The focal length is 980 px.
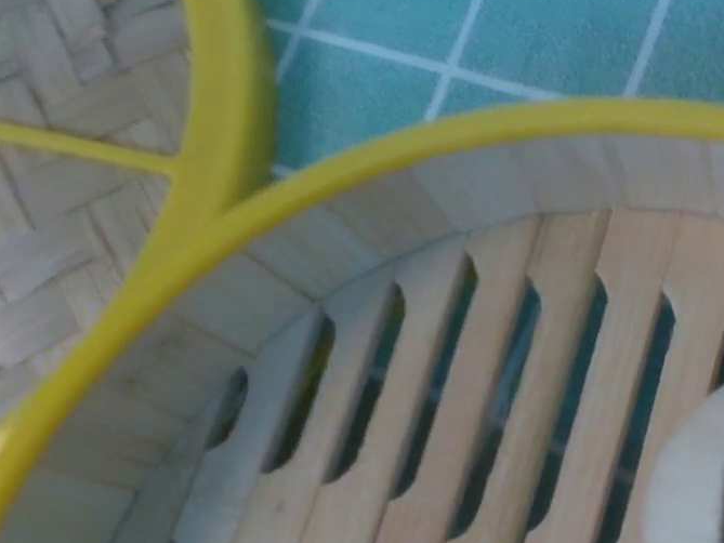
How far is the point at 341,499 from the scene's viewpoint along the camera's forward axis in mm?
199

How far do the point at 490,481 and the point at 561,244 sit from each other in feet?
0.164

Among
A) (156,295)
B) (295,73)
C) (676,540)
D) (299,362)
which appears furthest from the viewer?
(295,73)

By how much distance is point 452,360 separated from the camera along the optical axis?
0.659ft

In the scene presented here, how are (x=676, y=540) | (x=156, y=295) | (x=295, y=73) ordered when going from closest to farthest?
1. (x=676, y=540)
2. (x=156, y=295)
3. (x=295, y=73)

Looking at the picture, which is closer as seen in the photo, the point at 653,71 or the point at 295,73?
the point at 653,71

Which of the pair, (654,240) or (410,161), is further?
(654,240)

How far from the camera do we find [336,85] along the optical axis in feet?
0.822

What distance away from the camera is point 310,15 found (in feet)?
0.855

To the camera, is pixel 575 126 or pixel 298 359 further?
pixel 298 359

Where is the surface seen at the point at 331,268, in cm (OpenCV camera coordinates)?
(-0.6, -0.1, 19.9)

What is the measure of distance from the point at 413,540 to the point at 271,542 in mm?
30

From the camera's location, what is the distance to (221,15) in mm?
249

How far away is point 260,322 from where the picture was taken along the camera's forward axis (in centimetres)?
20.2

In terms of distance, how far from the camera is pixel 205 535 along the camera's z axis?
0.676 feet

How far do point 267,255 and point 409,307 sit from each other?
0.037 metres

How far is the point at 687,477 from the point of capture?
0.149 metres

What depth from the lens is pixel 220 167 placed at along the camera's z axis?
0.236 meters

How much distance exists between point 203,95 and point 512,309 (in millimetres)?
94

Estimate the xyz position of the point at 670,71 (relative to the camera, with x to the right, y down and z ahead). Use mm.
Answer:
(70, -46, 217)

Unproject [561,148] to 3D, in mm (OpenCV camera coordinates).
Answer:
(35, -22, 172)

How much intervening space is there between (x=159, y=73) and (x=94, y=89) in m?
0.016
